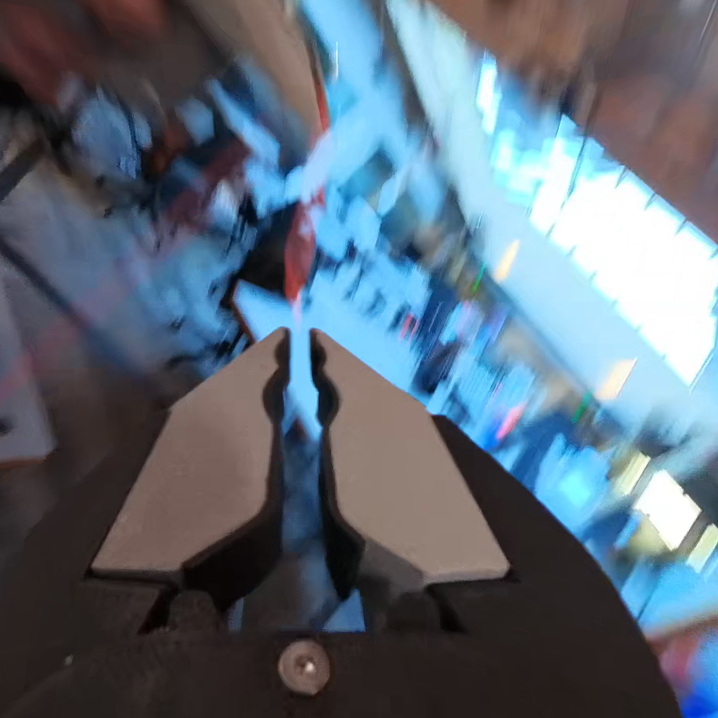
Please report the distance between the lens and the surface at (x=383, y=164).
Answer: 504.7 cm
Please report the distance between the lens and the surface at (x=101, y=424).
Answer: 166.4 cm
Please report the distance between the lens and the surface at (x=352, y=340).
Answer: 283.8 cm
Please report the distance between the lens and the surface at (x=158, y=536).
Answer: 6.4 cm
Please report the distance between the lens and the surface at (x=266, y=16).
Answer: 12.6 cm
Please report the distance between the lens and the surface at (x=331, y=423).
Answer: 9.9 cm
